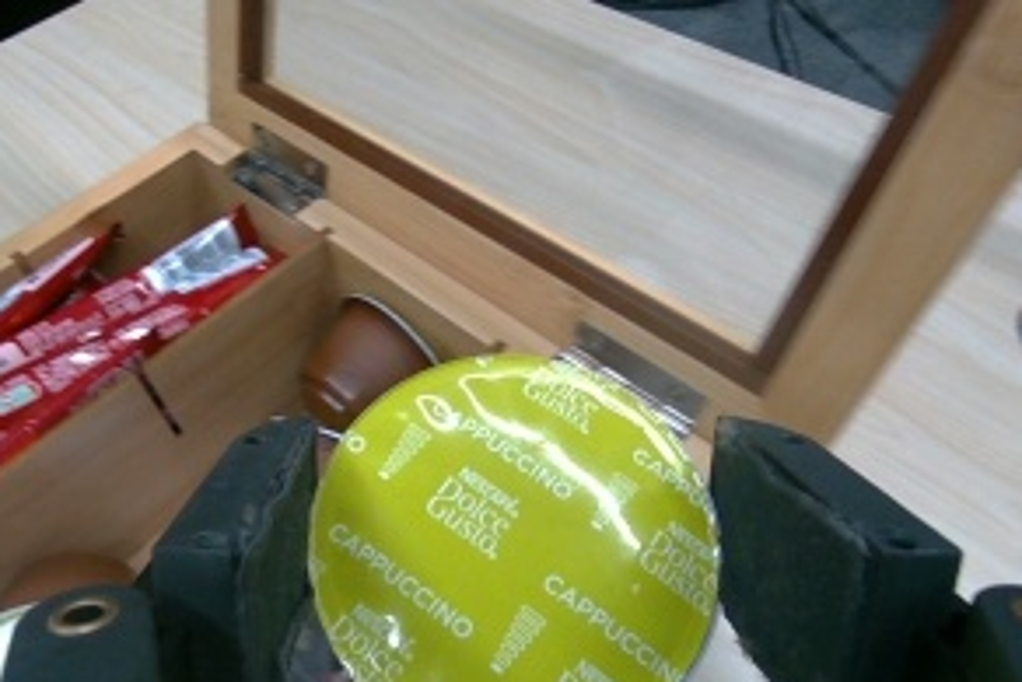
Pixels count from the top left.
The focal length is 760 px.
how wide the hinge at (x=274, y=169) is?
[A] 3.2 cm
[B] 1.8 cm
[B]
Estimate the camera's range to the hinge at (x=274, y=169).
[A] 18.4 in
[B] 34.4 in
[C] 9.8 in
[C]
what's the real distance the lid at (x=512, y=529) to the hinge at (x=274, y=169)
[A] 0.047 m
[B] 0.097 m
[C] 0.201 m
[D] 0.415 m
[C]
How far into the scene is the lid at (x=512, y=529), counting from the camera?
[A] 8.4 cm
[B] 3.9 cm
[A]
